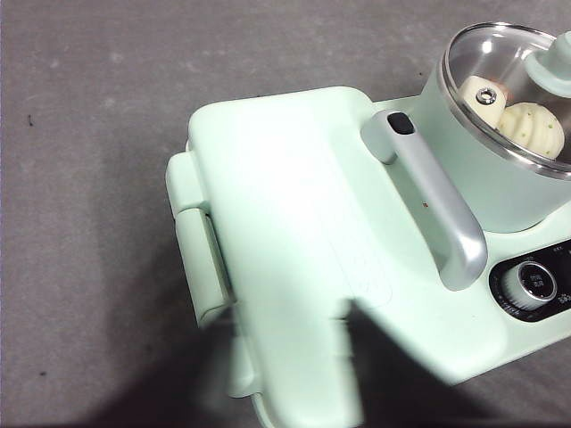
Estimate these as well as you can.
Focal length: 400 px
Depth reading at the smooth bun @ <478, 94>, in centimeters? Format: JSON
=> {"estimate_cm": 33.5}
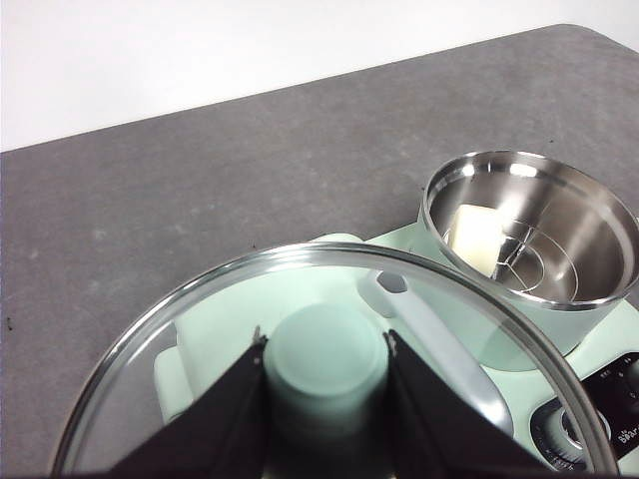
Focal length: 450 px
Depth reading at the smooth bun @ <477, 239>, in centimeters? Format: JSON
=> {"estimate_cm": 34.8}
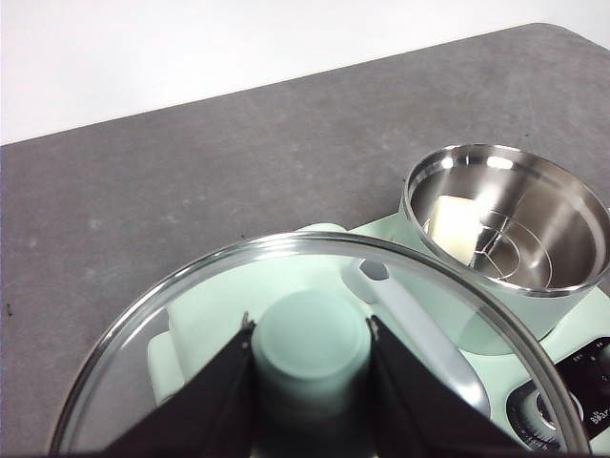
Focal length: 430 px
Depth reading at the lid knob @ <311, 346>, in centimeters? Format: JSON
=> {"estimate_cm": 10.2}
